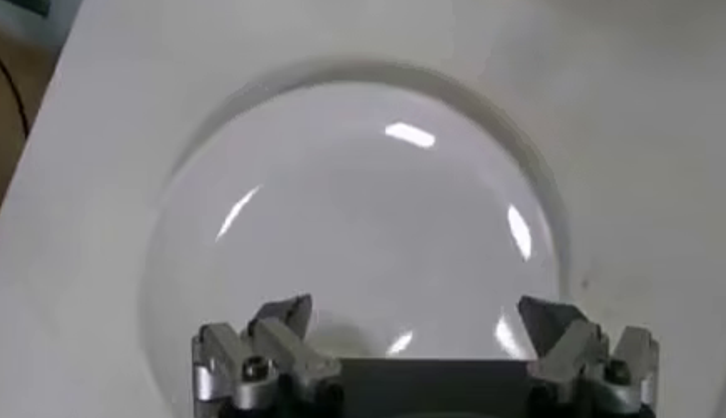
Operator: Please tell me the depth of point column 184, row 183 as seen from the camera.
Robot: approx. 0.400 m
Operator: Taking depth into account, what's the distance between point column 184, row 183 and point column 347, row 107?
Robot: approx. 0.129 m
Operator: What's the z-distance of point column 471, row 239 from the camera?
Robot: approx. 0.433 m
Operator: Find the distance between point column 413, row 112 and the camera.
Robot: approx. 0.410 m
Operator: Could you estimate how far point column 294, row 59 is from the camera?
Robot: approx. 0.421 m
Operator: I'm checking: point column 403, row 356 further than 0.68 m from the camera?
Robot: no
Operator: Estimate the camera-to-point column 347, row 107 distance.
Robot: approx. 0.408 m
